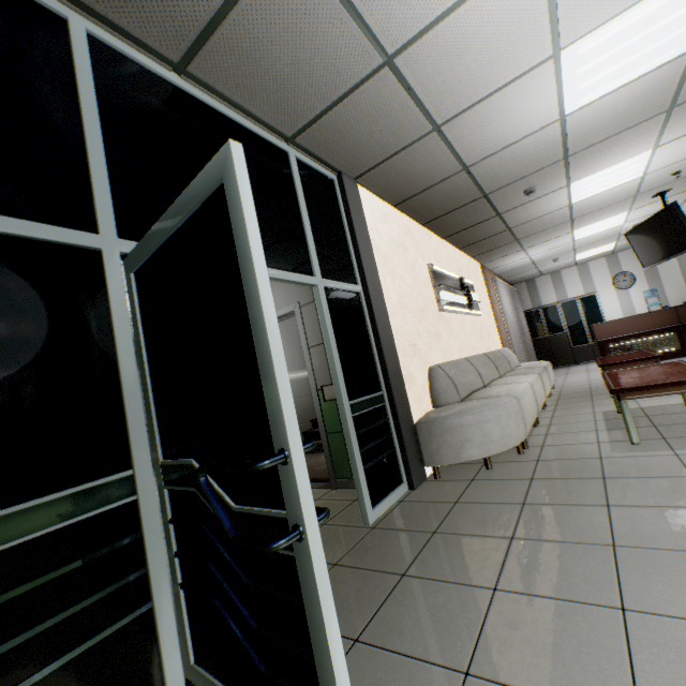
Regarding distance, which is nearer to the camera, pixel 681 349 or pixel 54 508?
pixel 54 508

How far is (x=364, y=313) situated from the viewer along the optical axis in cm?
347

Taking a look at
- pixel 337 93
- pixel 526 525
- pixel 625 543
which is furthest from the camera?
pixel 337 93

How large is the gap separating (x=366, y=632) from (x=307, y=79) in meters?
3.35

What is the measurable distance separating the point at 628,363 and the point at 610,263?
7.91 meters

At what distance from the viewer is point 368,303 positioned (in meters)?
3.49

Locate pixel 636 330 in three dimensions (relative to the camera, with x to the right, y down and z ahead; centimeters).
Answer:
(709, -30, 830)

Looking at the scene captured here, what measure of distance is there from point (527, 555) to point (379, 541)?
94cm

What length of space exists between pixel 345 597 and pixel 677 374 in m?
3.60

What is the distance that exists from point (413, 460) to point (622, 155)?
4.96 m

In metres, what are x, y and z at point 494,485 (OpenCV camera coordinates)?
(1.30, 1.22, 2.95)

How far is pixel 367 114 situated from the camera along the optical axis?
2.90 metres

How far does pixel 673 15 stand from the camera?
2.59 meters

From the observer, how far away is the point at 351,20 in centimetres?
212

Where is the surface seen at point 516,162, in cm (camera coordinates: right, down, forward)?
(212, -221, 419)

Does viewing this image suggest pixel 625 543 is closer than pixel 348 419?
Yes

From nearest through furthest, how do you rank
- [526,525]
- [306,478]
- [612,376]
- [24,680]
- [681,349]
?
[306,478] < [24,680] < [526,525] < [612,376] < [681,349]

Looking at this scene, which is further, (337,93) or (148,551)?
(337,93)

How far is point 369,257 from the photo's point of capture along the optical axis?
365 centimetres

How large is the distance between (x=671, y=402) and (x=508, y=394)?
235cm

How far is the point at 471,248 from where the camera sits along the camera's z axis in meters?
7.21

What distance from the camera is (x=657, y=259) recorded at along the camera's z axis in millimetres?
6609

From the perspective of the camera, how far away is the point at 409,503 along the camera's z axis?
2963 mm
